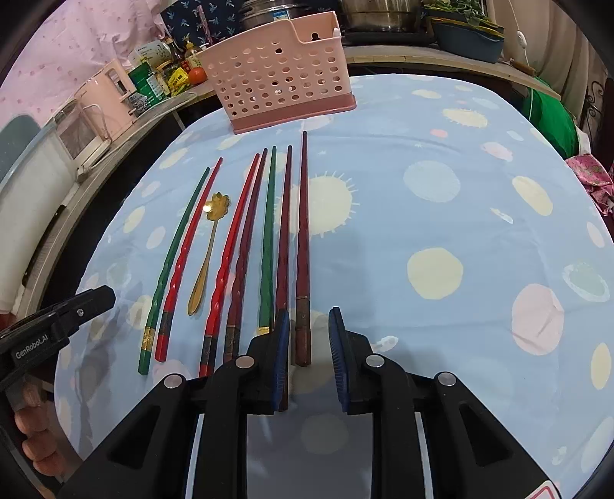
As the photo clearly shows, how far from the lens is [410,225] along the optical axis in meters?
0.148

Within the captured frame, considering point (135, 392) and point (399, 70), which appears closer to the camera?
point (135, 392)

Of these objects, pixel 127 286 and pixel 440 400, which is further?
pixel 127 286

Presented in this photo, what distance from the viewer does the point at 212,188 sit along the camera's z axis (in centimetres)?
23.5

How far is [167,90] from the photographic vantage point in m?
0.653

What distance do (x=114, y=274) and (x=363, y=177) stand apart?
0.947 feet

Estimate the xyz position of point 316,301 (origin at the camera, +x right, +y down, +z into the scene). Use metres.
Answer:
(0.004, 0.026, 0.138)

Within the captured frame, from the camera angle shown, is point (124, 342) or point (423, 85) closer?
point (124, 342)

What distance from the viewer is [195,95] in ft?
1.563

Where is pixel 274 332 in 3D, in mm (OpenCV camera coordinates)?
(-15, 32, 98)

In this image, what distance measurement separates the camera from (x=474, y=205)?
141mm

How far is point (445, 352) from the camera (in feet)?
0.334

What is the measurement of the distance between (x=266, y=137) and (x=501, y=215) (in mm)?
265

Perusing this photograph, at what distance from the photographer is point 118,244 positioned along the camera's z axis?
24.2 centimetres

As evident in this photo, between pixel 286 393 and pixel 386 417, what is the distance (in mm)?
73

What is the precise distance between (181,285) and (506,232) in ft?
0.819

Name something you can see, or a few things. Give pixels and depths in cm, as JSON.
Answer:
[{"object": "blue cloth", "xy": [441, 238], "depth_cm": 13.6}, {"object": "gold spoon", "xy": [209, 246], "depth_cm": 18.7}, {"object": "pink holder", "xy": [282, 73], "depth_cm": 22.7}, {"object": "outermost dark red chopstick", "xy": [302, 250], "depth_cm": 15.8}]

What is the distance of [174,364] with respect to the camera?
0.136 metres
